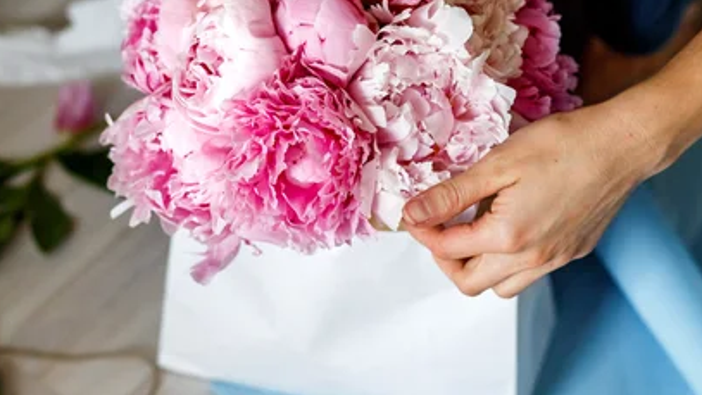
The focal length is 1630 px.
Give an estimate of the distance between the pink peony bouquet at (325, 64) and the white paper gift bag at (359, 333). Report lengths in centimeters. Format: JSON
=> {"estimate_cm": 22.9}
distance from camera to the white paper gift bag, in centimeters? Format: JSON
=> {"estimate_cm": 95.8}
